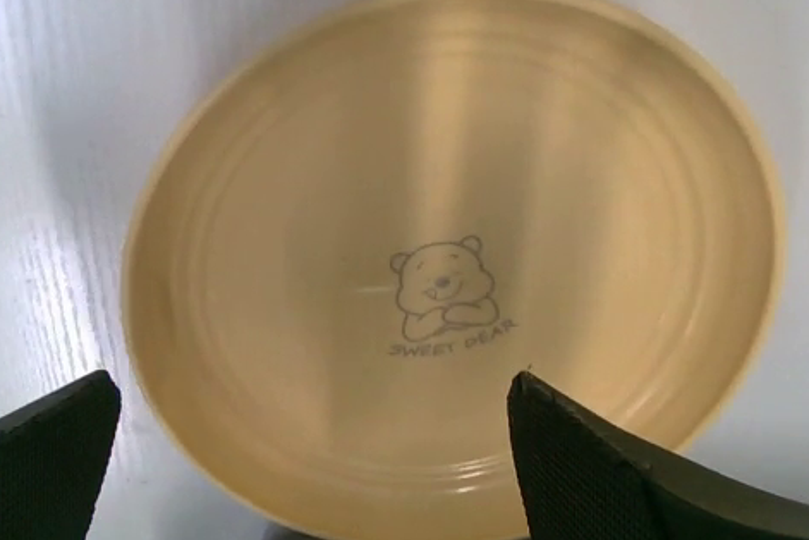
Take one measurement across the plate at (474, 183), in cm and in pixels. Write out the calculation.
Physical size ≈ 19.3 cm
Edges: (166, 423), (736, 99)
Size in the image = √((736 - 166)² + (423 - 99)²) = 656 px
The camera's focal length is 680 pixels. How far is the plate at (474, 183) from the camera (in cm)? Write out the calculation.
Distance = focal length · physical size / size in the image = 680 · 19.3 / 656 = 20.0 cm
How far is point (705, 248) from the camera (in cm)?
21.6
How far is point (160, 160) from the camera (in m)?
0.189
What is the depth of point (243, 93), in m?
0.187
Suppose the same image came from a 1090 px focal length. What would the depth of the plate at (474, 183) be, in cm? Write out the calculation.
Distance = focal length · physical size / size in the image = 1090 · 19.3 / 656 = 32.1 cm
